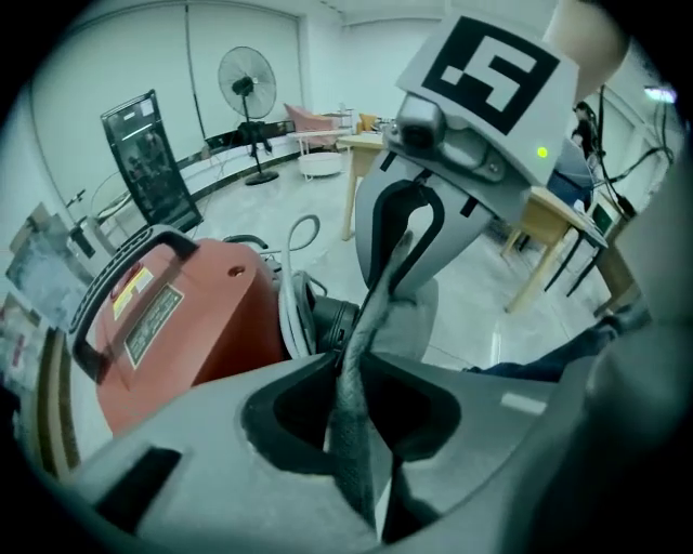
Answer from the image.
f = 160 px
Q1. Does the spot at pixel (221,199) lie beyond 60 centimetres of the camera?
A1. Yes

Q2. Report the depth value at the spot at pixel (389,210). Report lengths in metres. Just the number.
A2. 0.134

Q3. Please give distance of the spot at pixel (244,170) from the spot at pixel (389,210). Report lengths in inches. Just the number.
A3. 100.9

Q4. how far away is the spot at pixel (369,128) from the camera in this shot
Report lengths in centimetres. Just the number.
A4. 238.2

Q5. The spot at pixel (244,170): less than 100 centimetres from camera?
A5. No

